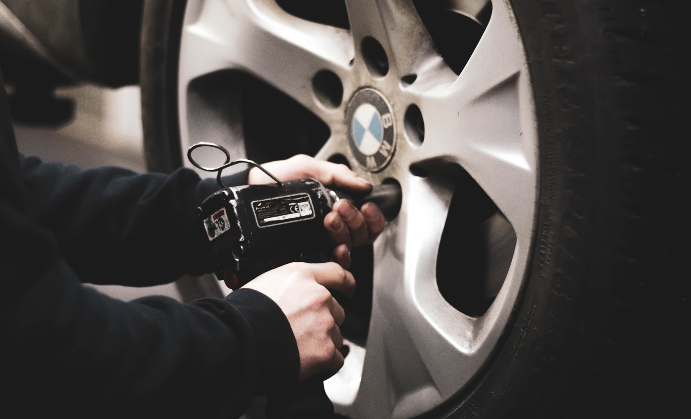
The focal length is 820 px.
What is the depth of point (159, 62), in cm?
87.5
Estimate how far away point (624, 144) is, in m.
0.520
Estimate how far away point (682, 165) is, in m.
0.518
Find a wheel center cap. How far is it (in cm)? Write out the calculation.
Location: (370, 129)
Edge pixels: (366, 88), (376, 171)
Size in pixels = sqrt((376 - 366)^2 + (171 - 88)^2) = 84 px
Real size ≈ 7.2 cm
Distance from the camera = focal length * real size / size in pixels = 820 * 7.2 / 84 = 70.3 cm
